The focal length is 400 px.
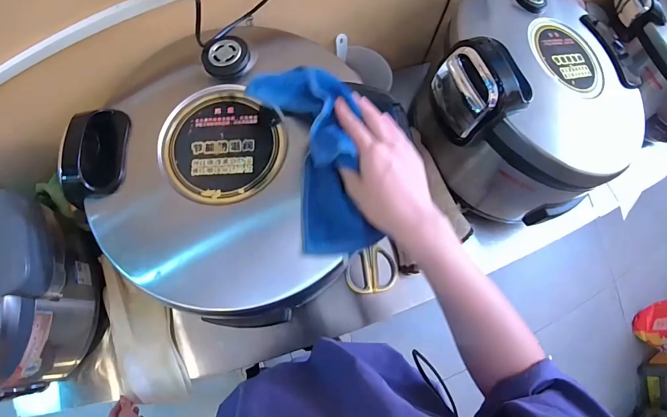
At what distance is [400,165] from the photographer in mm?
403

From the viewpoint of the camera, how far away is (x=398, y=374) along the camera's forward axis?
45.2cm

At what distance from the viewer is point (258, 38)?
544 millimetres

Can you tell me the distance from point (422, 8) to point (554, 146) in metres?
0.36

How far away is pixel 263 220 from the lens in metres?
0.72

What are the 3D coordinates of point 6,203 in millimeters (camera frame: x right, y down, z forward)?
(-449, -12, 413)

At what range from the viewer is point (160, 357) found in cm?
65.9

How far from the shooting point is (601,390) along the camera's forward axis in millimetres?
1415

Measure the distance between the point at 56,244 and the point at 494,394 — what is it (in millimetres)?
619

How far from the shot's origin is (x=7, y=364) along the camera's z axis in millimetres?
396

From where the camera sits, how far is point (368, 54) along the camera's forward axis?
2.381ft

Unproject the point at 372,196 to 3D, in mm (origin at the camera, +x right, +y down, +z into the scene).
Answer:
(40, -13, 405)

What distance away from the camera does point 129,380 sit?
2.065 feet

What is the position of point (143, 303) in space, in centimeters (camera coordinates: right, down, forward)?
(-35.3, 18.0, 66.9)
